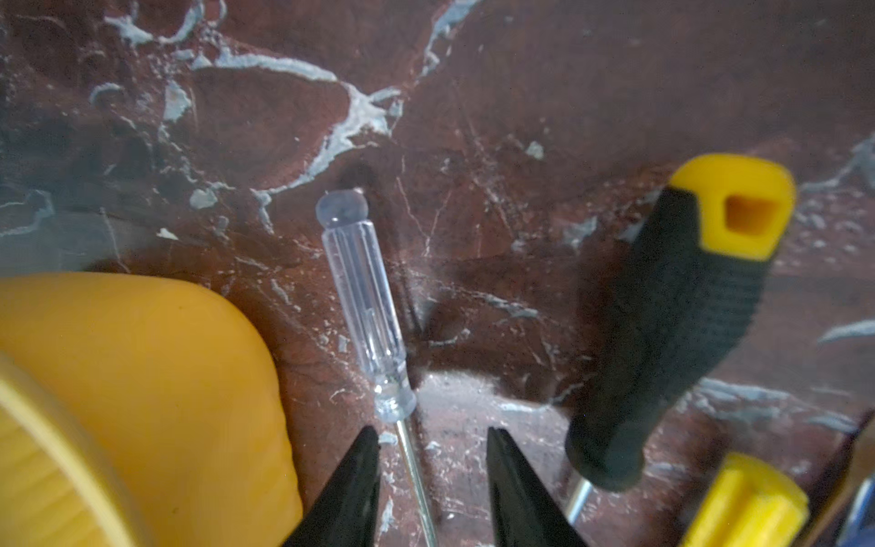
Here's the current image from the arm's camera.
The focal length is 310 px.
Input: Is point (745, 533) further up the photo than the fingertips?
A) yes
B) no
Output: B
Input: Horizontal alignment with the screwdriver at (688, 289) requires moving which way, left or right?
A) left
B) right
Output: B
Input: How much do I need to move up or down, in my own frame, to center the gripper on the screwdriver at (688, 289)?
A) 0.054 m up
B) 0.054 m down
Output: A
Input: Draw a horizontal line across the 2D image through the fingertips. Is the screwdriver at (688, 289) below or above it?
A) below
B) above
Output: B
